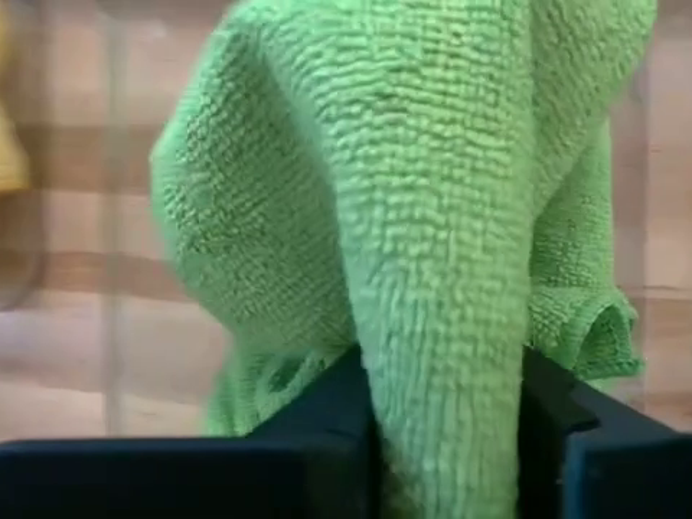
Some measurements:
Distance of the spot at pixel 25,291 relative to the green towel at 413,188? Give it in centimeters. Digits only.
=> 22.3
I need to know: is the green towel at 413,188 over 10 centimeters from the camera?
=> No
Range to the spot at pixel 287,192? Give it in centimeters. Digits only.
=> 8.8
